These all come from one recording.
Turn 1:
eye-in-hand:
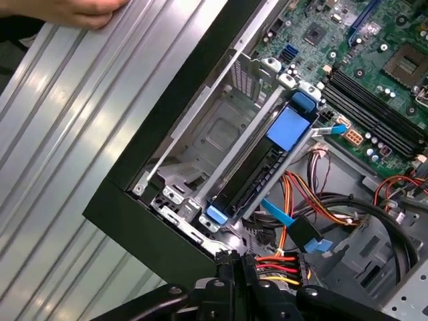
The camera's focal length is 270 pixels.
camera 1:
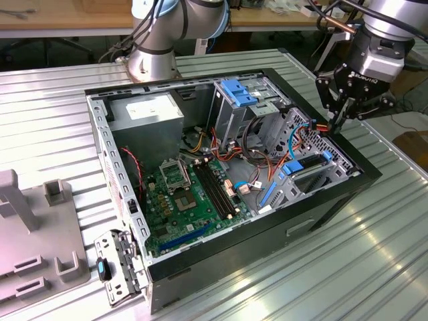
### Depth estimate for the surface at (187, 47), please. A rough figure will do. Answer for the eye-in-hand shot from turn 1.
Approx. 36 centimeters.

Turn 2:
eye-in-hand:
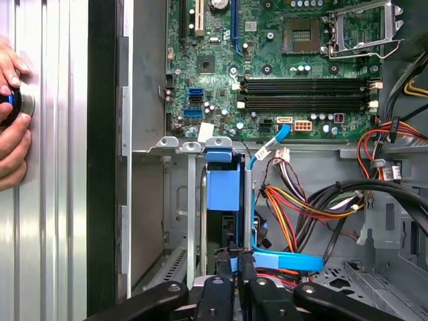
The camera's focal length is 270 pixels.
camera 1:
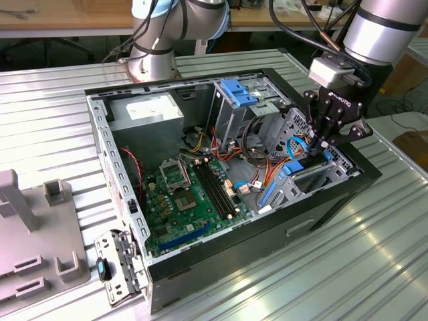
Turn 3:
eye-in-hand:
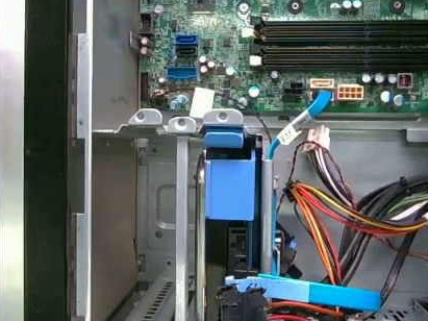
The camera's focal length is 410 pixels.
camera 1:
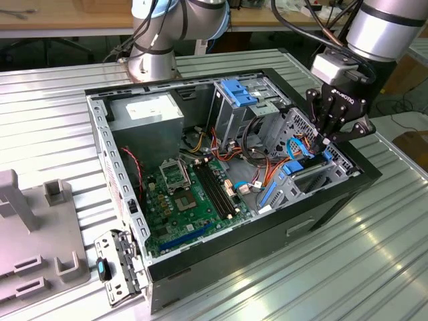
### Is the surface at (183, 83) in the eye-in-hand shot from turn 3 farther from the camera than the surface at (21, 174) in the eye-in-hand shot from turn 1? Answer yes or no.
No.

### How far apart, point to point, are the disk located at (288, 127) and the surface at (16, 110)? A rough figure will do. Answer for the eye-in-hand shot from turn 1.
Approx. 40 centimeters.

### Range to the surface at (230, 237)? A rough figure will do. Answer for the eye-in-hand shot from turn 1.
Approx. 22 centimeters.

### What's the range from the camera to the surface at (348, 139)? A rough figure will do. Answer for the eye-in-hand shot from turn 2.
Approx. 30 centimeters.

